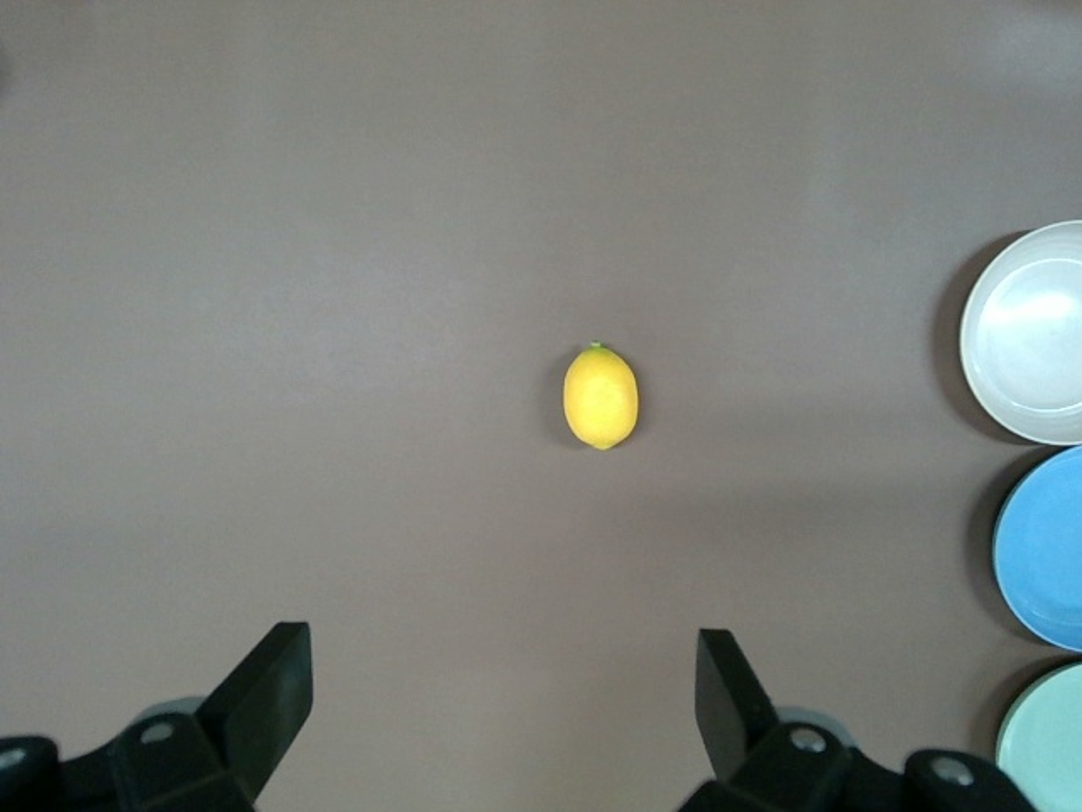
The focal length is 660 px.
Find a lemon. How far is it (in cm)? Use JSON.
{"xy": [599, 384], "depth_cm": 55.0}
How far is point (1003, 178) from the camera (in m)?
0.59
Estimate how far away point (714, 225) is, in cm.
59.5
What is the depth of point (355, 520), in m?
0.62
